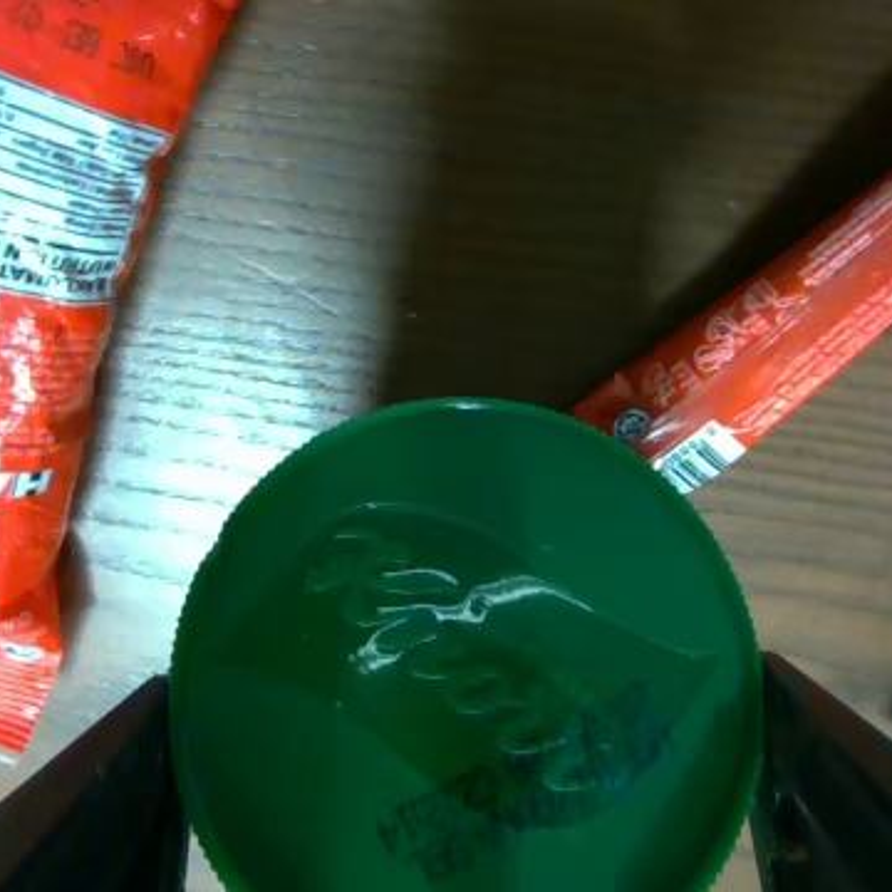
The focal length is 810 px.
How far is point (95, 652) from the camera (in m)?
0.184
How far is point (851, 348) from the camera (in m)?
0.145
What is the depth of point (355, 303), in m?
0.154
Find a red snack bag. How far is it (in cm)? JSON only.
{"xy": [729, 375], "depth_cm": 14.6}
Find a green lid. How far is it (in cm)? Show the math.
Position in the image: (464, 670)
Edge pixels: (177, 645), (754, 645)
Apparent size = 754 - 177 = 577 px
Physical size ~ 5.3 cm
Depth = focal length * physical size / apparent size = 810 * 5.3 / 577 = 7.4 cm
